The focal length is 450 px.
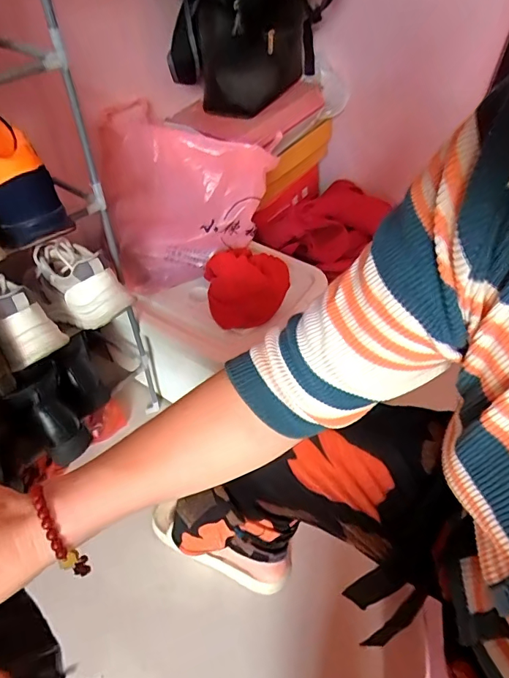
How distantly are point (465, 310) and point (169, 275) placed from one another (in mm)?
683

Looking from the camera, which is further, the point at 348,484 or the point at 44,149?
the point at 44,149

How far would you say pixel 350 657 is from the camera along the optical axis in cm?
68.6

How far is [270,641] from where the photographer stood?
0.71 metres

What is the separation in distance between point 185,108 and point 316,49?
0.33 metres

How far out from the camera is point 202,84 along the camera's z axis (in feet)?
3.07

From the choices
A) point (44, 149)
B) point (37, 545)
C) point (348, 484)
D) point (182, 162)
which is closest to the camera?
point (37, 545)

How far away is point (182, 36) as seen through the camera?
86.9cm

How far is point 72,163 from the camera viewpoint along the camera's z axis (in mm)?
826

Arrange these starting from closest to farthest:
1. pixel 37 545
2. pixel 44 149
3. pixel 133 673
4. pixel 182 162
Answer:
pixel 37 545
pixel 133 673
pixel 44 149
pixel 182 162

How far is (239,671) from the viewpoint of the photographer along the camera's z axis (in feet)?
2.24

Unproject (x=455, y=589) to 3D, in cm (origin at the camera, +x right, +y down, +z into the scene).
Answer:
(16.8, 20.9, 37.3)

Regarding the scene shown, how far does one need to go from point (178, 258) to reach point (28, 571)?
63.4cm

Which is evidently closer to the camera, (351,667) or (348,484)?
(348,484)

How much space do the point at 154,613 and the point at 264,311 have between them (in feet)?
1.75

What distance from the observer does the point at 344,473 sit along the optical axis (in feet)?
1.35

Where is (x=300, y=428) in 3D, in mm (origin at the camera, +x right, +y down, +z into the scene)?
(38, 73, 362)

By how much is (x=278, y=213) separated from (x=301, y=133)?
0.20 m

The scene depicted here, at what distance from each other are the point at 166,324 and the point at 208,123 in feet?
1.73

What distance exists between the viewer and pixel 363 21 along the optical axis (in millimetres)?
1045

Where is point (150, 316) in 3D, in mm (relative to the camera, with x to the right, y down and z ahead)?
(-187, -40, 801)

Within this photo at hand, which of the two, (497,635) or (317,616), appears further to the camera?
(317,616)

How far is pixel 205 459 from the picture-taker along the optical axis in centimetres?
34.4
